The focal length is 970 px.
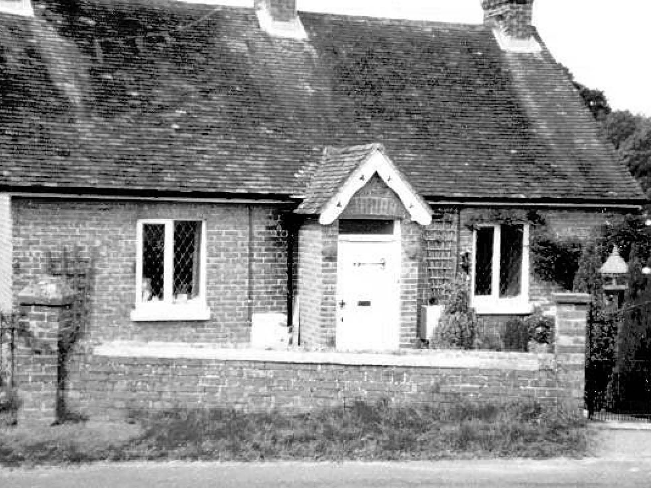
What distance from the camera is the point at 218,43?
2073cm

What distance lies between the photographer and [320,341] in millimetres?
16391

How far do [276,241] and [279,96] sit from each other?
11.9ft

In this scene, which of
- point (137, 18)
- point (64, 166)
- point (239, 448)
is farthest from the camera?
point (137, 18)

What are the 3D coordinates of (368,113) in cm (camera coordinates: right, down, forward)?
(90, -271, 2008)

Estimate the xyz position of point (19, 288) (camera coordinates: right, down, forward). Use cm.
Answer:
(-513, 75, 1629)

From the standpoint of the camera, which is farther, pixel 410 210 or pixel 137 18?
pixel 137 18

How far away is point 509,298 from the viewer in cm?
1917

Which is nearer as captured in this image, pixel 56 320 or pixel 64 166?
pixel 56 320

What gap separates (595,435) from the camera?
1153cm

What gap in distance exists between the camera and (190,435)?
10.8m

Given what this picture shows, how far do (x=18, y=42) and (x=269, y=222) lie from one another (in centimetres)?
618

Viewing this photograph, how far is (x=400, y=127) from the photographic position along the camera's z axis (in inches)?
781

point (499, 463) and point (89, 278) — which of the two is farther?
point (89, 278)

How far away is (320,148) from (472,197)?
3.08m

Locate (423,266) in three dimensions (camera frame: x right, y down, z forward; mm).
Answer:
(1856, 430, 18319)

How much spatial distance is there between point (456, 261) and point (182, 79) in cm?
655

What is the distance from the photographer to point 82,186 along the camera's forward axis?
16.2 meters

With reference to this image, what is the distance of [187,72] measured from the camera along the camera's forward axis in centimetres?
1970

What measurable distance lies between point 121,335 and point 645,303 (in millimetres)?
8780

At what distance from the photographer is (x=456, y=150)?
64.2 ft

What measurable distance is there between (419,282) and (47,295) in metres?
8.63

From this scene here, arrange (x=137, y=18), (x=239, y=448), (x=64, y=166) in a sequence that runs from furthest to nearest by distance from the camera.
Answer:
1. (x=137, y=18)
2. (x=64, y=166)
3. (x=239, y=448)
